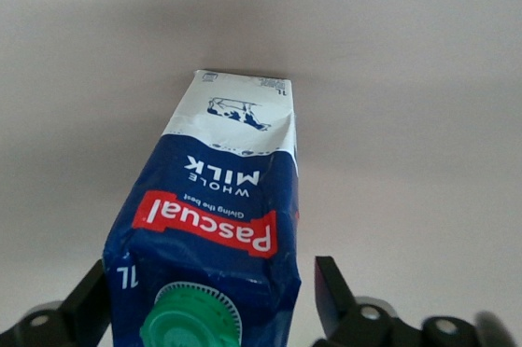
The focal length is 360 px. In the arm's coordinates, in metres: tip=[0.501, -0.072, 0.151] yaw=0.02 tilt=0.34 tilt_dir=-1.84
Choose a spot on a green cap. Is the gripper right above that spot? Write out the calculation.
Green cap: pixel (190, 327)
Going straight down, the gripper lands at: (242, 128)
Gap right in the picture ≈ -0.003 m
Gap up in the picture ≈ 0.014 m, after correcting for the viewing angle (in raw pixels, the point is below the landing spot)
Picture right, in the arm's axes = (cos(yaw), sin(yaw)) = (cos(0.02), sin(0.02)) = (1.000, 0.020)
Picture up, in the arm's axes = (-sin(yaw), cos(yaw)) = (-0.020, 1.000)
Move = gap right × picture right + gap up × picture up = -0.003 × (1.000, 0.020) + 0.014 × (-0.020, 1.000) = (-0.003, 0.014) m
New position = tip + move = (0.501, -0.072) + (-0.003, 0.014) = (0.498, -0.058) m
Distance to move = √((-0.003)² + 0.014²) = 0.014 m
Lined up (within 0.02 m)? 0.014 < 0.02, so yes
